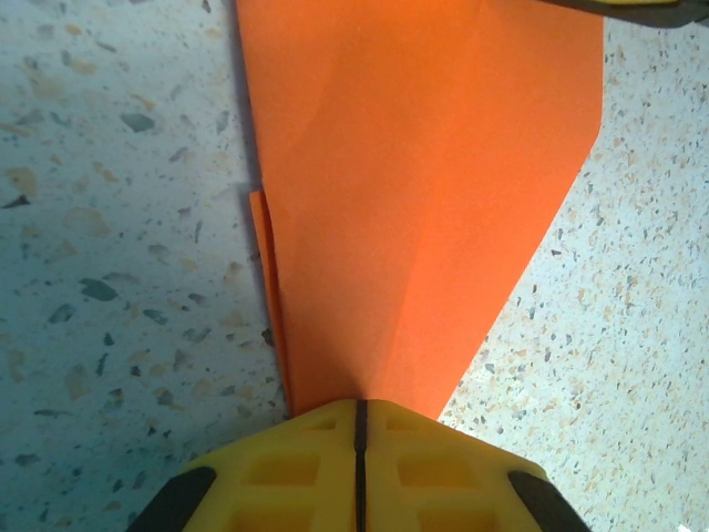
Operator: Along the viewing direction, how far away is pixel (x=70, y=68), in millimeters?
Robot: Roughly 60 mm.
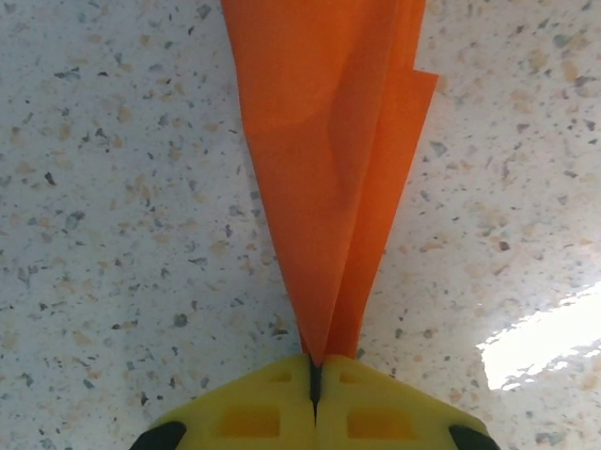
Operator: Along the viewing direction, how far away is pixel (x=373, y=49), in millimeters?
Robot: Roughly 89 mm.
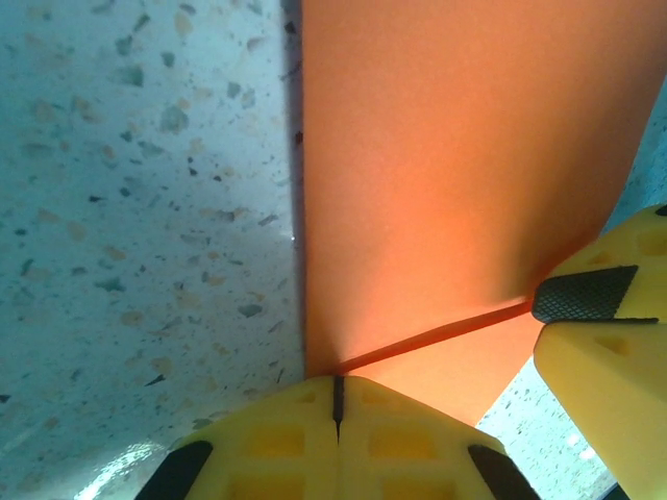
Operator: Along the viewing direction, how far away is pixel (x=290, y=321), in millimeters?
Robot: Roughly 80 mm.
